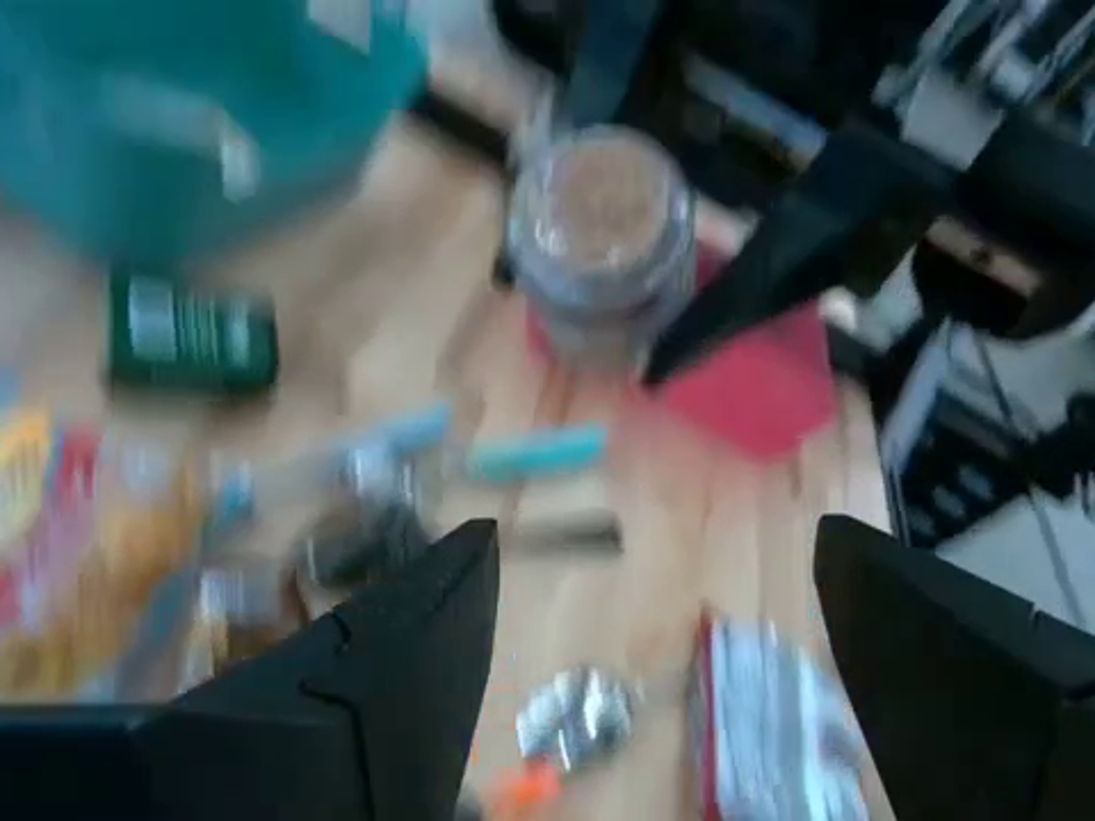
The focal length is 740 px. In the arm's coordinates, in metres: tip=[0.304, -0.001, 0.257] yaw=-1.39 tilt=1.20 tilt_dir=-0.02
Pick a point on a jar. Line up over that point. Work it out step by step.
Jar: at (601, 208)
Where the gripper would land: below the picture
Offset right in the picture ≈ -0.016 m
Offset up in the picture ≈ 0.066 m
Picture right, in the arm's axes = (cos(yaw), sin(yaw)) = (cos(-1.39), sin(-1.39)) = (0.180, -0.984)
Picture up, in the arm's axes = (-sin(yaw), cos(yaw)) = (0.984, 0.180)
Move = offset right · picture right + offset up · picture up = -0.016 · (0.180, -0.984) + 0.066 · (0.984, 0.180) = (0.062, 0.028) m
New position = tip + move = (0.304, -0.001) + (0.062, 0.028) = (0.366, 0.027) m
Distance to move = √(0.062² + 0.028²) = 0.068 m
Lined up before moving (within 0.02 m)? 0.068 ≥ 0.02, so no
